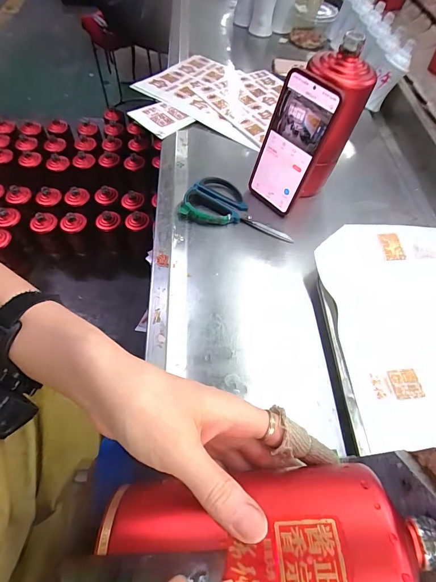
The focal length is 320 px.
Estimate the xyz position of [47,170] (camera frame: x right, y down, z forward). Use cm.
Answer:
(-61.5, -43.7, 116.6)

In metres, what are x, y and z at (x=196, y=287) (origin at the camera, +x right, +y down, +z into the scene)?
(-0.027, -0.005, 0.403)

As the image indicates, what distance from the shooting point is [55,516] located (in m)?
0.339

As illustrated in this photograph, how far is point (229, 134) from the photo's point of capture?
591 mm

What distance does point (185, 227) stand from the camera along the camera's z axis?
17.88 inches

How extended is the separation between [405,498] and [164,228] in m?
0.374

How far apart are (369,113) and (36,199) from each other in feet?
3.274

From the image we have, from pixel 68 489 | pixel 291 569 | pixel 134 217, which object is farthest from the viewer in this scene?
pixel 134 217

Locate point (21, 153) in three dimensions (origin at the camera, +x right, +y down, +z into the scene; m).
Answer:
(-0.710, -0.498, 1.165)

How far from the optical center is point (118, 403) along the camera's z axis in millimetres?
181

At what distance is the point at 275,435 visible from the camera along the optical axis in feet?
0.695

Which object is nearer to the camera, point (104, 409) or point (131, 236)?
point (104, 409)

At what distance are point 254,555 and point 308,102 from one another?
0.437 m

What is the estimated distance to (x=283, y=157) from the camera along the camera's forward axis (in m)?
0.442

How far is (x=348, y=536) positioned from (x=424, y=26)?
4.245 feet

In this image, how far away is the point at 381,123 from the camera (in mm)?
734

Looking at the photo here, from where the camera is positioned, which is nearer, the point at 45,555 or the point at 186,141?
the point at 45,555

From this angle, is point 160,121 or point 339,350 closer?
point 339,350

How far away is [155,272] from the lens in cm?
40.4

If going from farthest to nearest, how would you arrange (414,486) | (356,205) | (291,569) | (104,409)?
(356,205)
(414,486)
(104,409)
(291,569)

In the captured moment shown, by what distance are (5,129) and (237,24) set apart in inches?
37.13

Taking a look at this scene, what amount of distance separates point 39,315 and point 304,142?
0.362 metres

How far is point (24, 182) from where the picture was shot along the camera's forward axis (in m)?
1.182
